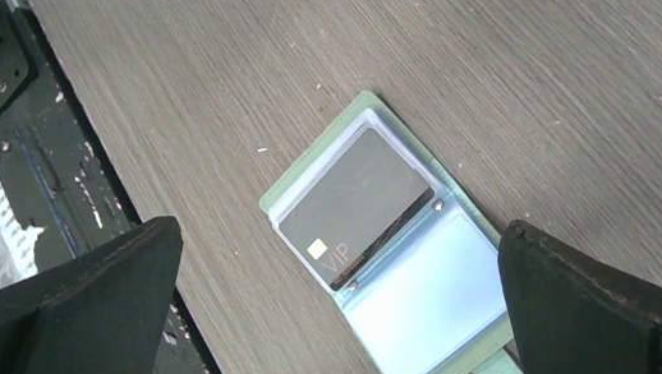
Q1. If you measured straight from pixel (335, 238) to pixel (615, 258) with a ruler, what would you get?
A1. That's roughly 0.149 metres.

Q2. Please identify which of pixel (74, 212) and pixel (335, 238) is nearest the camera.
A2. Pixel (335, 238) is closer.

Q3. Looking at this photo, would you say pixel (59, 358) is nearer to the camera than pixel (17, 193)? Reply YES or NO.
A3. YES

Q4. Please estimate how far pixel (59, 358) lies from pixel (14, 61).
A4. Best guess: 0.463 metres.

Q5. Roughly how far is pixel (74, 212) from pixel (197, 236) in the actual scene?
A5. About 0.125 metres.

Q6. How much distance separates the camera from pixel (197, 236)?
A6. About 0.392 metres from the camera.

